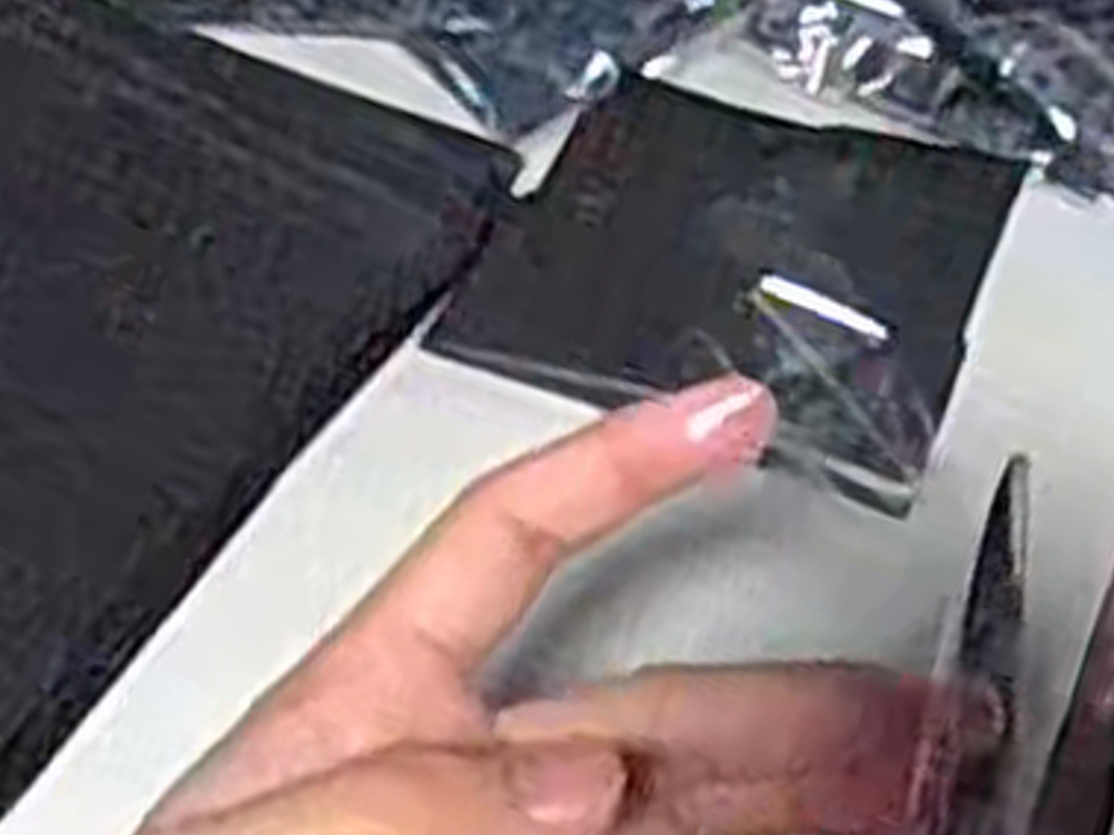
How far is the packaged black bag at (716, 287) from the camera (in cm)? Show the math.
Opposite edges: (479, 249), (949, 411)
Physical size ≈ 14.4 cm
Apparent size = √((949 - 479)² + (411 - 249)²) = 497 px
Focal length ≈ 2160 px
Depth = focal length × physical size / apparent size = 2160 × 14.4 / 497 = 62.6 cm
